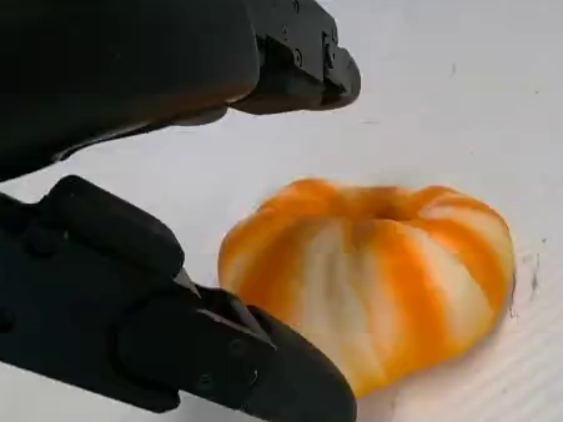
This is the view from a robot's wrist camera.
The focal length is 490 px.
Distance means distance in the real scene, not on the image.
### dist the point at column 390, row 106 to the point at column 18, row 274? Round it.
About 27 centimeters, straight-line.

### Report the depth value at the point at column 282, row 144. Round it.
Somewhere near 32 centimeters.

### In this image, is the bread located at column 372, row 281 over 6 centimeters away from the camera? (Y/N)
Y

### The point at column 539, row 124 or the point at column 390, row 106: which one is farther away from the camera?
I think the point at column 390, row 106.

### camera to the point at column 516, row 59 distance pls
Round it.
It's 30 centimeters away.

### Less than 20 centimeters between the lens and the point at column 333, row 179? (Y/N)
N

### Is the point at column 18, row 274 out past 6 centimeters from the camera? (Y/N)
Y

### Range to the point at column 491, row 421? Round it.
I'd estimate 16 centimeters.

